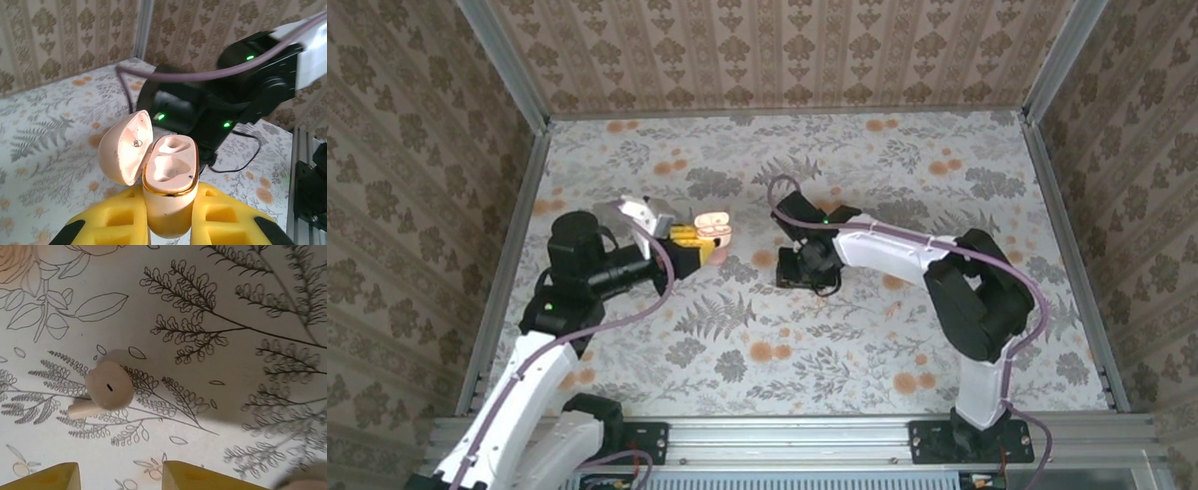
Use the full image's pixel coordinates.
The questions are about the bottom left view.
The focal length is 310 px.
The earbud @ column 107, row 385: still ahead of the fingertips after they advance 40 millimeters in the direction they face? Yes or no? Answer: no
